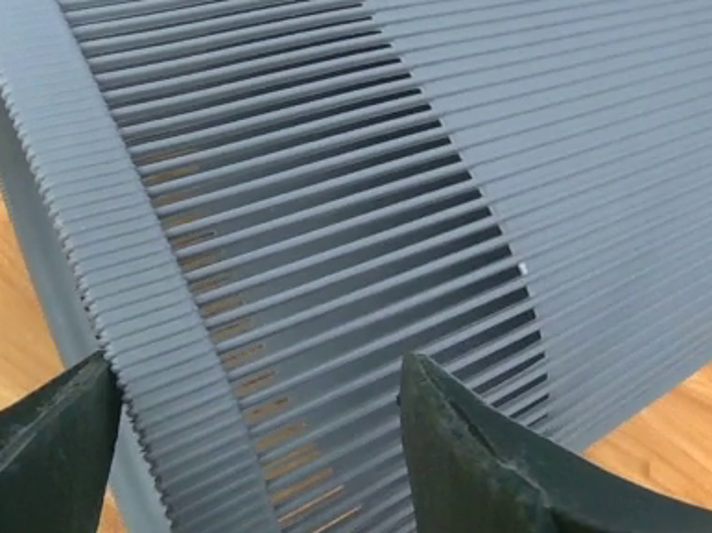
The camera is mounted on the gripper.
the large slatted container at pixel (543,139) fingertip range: 104 millimetres
